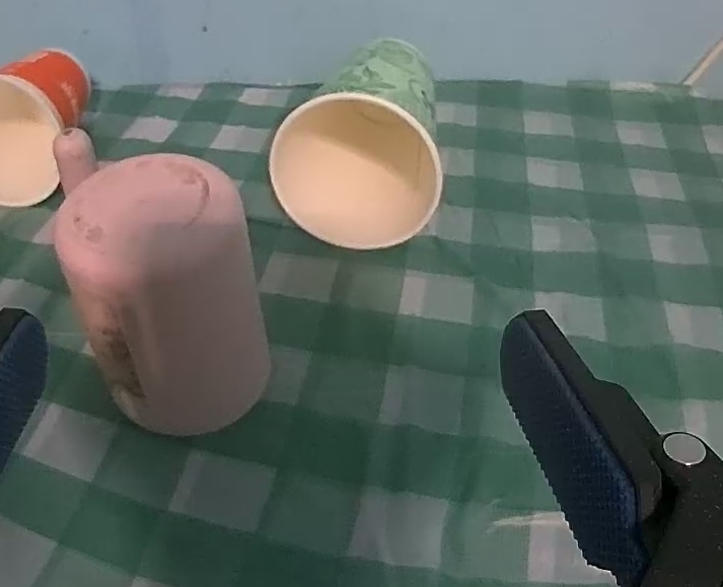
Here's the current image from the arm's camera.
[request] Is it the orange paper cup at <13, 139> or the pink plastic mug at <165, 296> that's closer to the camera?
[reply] the pink plastic mug
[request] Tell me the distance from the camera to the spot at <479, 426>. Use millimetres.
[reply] 251 mm
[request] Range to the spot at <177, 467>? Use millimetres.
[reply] 236 mm
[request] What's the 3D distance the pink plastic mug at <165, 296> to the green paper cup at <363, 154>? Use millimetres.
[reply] 188 mm
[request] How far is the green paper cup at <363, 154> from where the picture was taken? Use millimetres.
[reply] 349 mm
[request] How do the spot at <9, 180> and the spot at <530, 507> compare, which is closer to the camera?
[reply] the spot at <530, 507>
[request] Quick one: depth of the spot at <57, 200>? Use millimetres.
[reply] 350 mm
